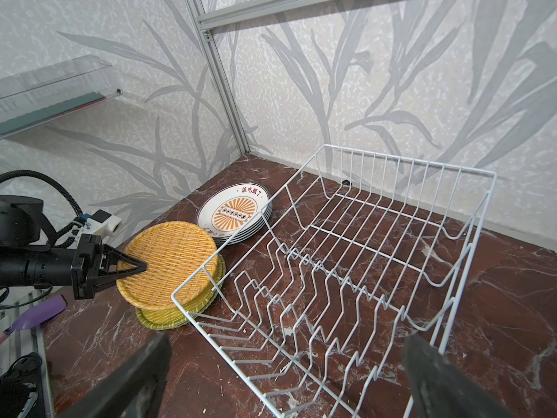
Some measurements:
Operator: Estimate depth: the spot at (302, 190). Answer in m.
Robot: 0.656 m
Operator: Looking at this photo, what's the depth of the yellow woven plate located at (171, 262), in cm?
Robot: 49.2 cm
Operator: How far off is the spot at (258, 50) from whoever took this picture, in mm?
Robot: 635 mm
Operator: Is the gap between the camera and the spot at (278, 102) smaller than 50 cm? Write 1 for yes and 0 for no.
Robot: 0
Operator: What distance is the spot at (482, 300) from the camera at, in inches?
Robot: 14.1 in
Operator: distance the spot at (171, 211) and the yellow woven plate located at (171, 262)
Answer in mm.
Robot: 290 mm
